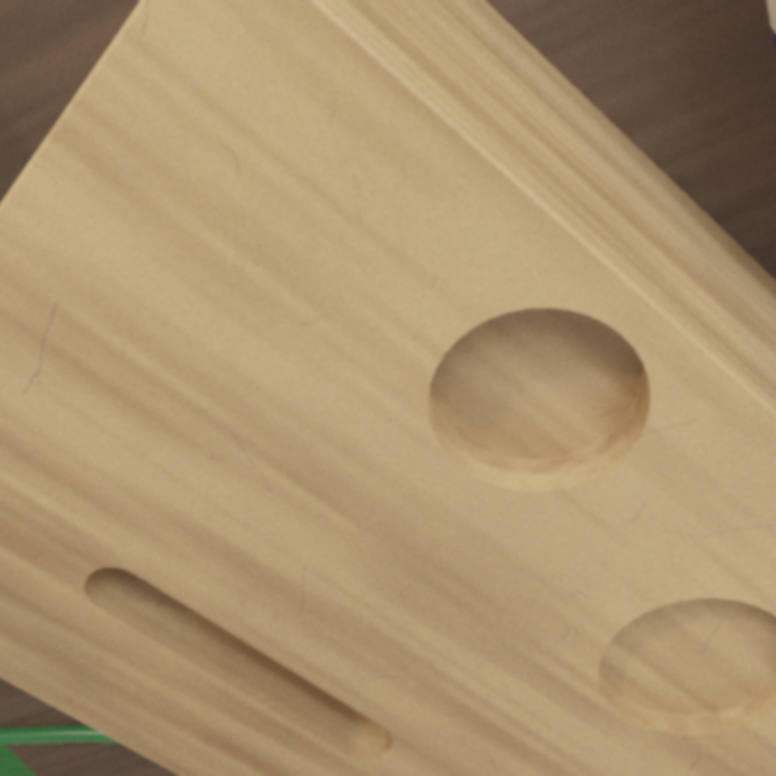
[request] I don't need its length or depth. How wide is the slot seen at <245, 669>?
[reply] 0.9 centimetres
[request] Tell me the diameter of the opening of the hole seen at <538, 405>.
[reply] 2.7 centimetres
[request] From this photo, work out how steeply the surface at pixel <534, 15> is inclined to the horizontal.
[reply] 0°
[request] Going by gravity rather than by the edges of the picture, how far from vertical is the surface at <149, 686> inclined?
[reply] 90°
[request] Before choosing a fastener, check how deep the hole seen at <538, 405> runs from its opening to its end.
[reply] 0.7 centimetres
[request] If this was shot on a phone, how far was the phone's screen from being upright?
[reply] 57°
